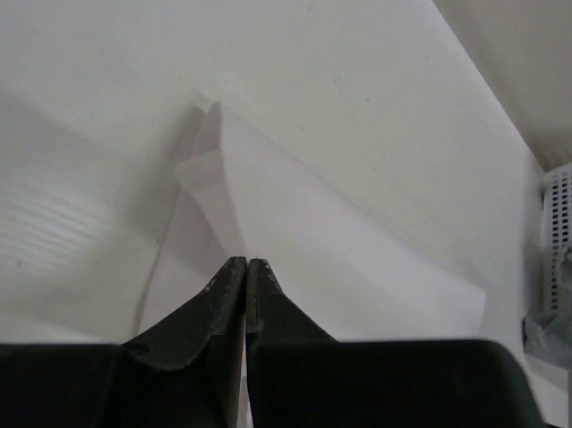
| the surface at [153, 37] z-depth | 24 cm |
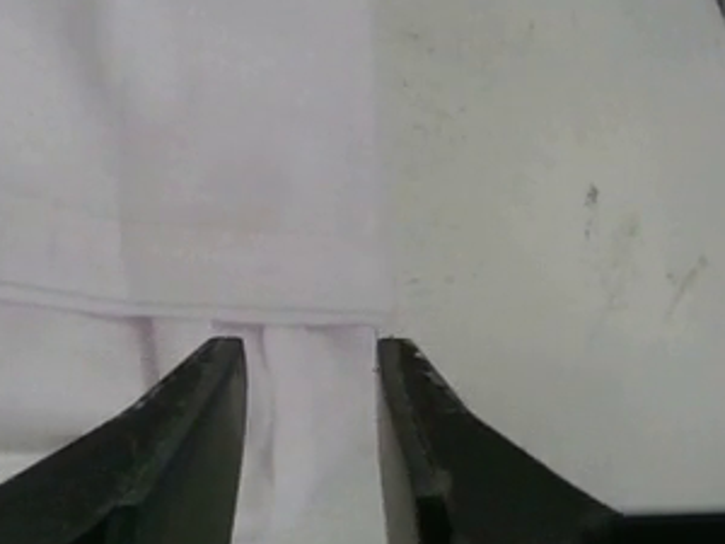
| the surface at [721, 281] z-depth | 48 cm |
